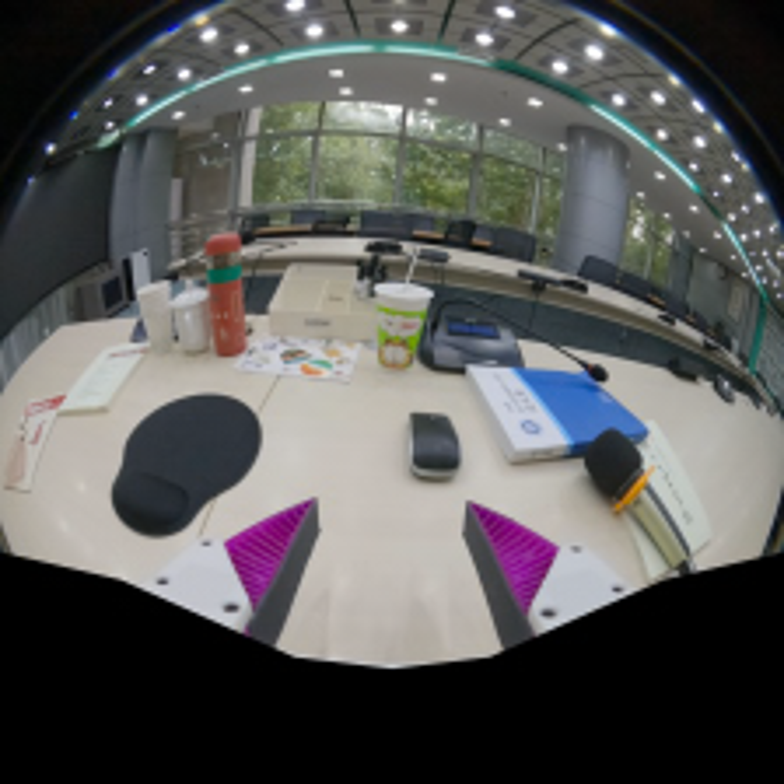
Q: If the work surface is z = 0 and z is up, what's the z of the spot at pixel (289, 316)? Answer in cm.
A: 4.4
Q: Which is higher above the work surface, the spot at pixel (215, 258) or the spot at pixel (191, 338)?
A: spot at pixel (215, 258)
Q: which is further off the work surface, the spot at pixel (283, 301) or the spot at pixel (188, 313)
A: spot at pixel (188, 313)
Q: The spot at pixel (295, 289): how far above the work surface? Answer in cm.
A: 8.0
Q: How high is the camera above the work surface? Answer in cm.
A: 25.8
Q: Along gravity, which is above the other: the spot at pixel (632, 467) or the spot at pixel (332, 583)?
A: spot at pixel (632, 467)
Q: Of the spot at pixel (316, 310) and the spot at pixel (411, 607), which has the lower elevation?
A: spot at pixel (411, 607)
